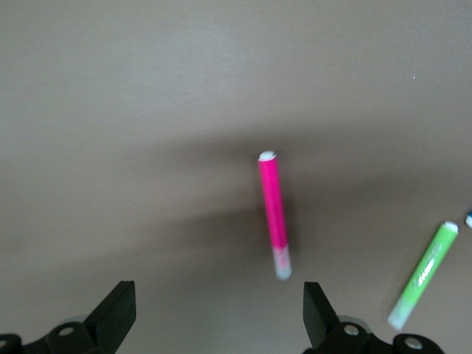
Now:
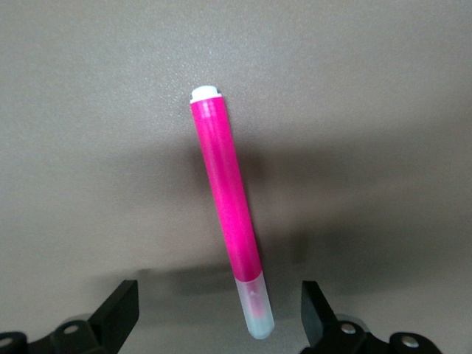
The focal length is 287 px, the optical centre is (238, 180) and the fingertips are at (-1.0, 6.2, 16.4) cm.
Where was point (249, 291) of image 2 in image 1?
[280, 255]
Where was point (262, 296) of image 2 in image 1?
[286, 258]
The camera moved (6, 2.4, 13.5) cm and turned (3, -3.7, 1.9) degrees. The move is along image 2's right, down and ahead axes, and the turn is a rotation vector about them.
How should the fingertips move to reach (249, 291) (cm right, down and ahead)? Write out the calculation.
Match in image 1: (280, 255)
Lens distortion: small
Corrected for the turn = (280, 255) rotated by (-3, 3.7, -1.9) degrees = (303, 271)
Shift in x = 303 - 249 = 54 px
Pixels from centre = 303 - 238 = 65 px
Depth = (focal length × move right - pixels from centre × move ahead) / shift = (287 × 6 - 65 × 13.5) / 54 = (1722 - 877.5) / 54 = 844.5 / 54 = 15.6 cm
Right of the camera = (x - centre x) × depth / focal length = (249 - 238) × 15.6 / 287 = 0.6 cm
Down from the camera = (y - centre y) × depth / focal length = (291 - 180) × 15.6 / 287 = 6.0 cm
Offset = (right, down, depth) - fingertips = (0.6, 6.0, 15.6) - (-1.0, 6.2, 16.4) = (1.6, -0.2, -0.8) cm
Between the fingers? yes
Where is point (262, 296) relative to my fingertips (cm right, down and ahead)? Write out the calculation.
Match in image 1: (286, 258)
Lens distortion: small
Corrected for the turn = (286, 258) rotated by (-3, 3.7, -1.9) degrees = (309, 274)
Shift in x = 309 - 262 = 47 px
Pixels from centre = 309 - 238 = 71 px
Depth = (focal length × move right - pixels from centre × move ahead) / shift = (287 × 6 - 71 × 13.5) / 47 = (1722 - 958.5) / 47 = 763.5 / 47 = 16.2 cm
Right of the camera = (x - centre x) × depth / focal length = (262 - 238) × 16.2 / 287 = 1.4 cm
Down from the camera = (y - centre y) × depth / focal length = (296 - 180) × 16.2 / 287 = 6.5 cm
Offset = (right, down, depth) - fingertips = (1.4, 6.5, 16.2) - (-1.0, 6.2, 16.4) = (2.4, 0.3, -0.2) cm
Between the fingers? maybe
